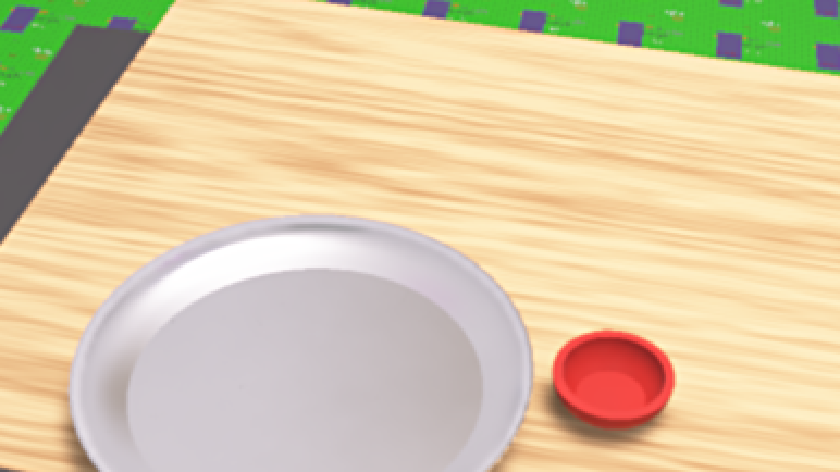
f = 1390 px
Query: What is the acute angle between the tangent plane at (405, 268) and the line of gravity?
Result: ~68°
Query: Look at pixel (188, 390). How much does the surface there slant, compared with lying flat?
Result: ~0°
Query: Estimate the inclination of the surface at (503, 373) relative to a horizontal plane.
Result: ~24°
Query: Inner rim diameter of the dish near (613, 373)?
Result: ~46 mm
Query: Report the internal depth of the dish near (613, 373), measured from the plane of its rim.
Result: ~15 mm
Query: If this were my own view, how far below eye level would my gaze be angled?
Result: ~40°
